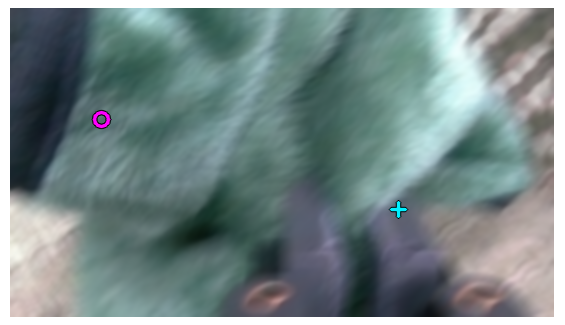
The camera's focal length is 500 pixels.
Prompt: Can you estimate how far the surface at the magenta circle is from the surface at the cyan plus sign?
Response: Roughly 73 millimetres.

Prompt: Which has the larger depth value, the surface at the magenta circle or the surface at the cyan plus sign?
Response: The surface at the magenta circle.

